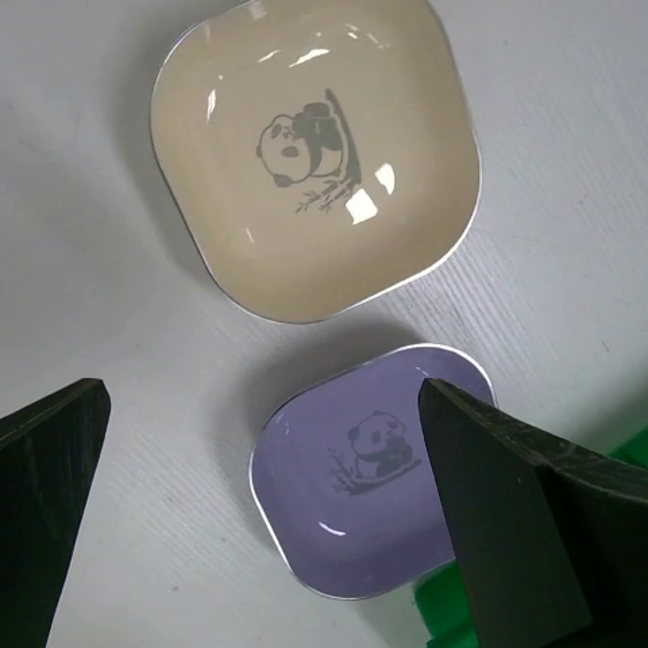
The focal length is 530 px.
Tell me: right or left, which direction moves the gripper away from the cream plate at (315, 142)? left
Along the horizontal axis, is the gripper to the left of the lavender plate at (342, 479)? Yes
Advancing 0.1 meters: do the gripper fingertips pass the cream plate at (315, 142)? No
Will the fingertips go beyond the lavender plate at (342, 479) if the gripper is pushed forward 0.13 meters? Yes
